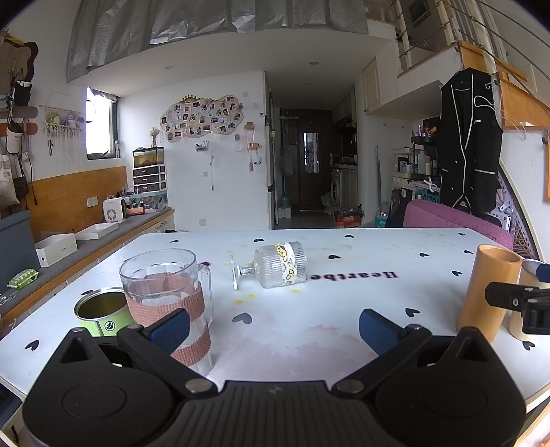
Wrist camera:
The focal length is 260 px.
Input: How far is the wooden cup at (477,289) located from the white table at (309,337), in feet?
Output: A string stretched from the wooden cup at (477,289) to the white table at (309,337) would measure 0.8ft.
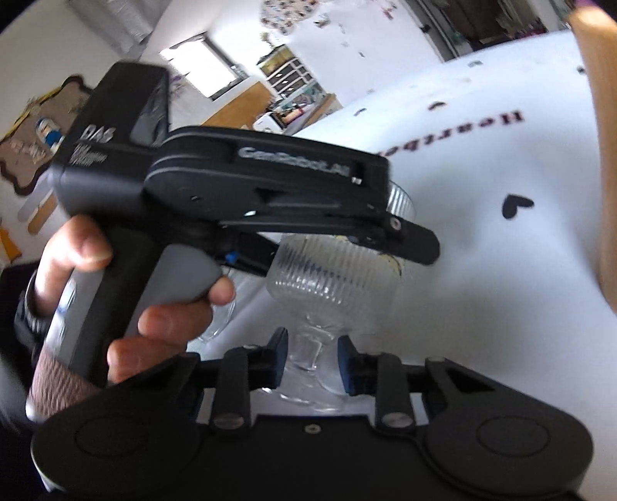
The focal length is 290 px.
Input: How far is the surface at (489,187) located from the surface at (506,299), in feet?
Output: A string stretched from the surface at (489,187) to the surface at (506,299) would measure 0.3ft.
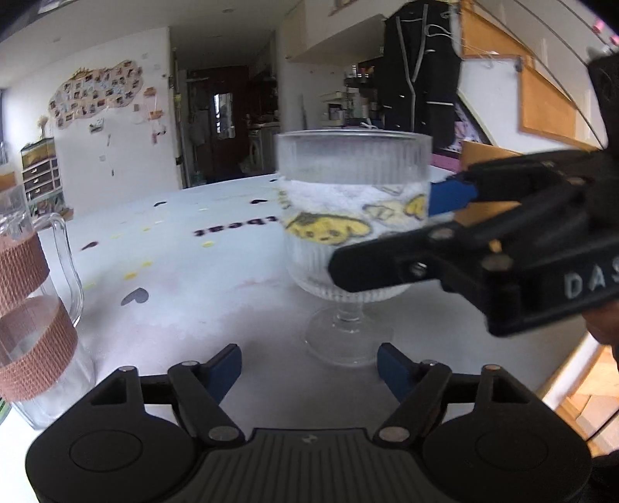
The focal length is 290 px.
Input: How far is the surface at (196,74) located from the white table at (186,310), in feet?
Output: A string stretched from the surface at (196,74) to the white table at (186,310) would measure 15.5ft.
